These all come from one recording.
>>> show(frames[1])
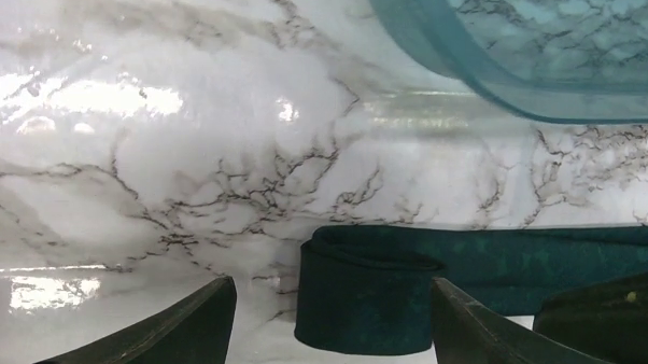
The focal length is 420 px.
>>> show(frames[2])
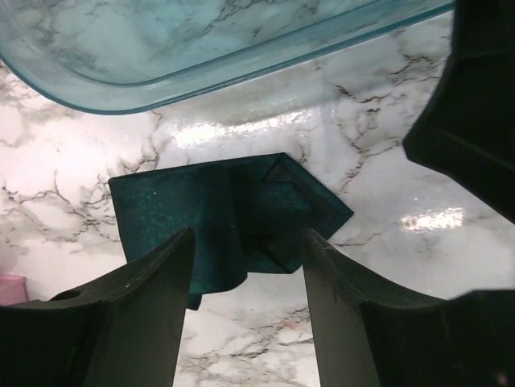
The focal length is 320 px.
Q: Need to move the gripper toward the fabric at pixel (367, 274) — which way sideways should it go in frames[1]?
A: Right
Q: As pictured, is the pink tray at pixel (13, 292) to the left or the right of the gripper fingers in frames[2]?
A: Left
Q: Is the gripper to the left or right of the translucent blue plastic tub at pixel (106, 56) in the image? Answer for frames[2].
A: Right
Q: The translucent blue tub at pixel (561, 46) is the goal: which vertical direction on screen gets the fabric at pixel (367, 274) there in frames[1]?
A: Up
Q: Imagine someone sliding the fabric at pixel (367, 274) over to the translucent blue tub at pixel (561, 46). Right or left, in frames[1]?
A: Right
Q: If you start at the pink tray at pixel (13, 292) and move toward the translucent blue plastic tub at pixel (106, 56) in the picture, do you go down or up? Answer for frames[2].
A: Up
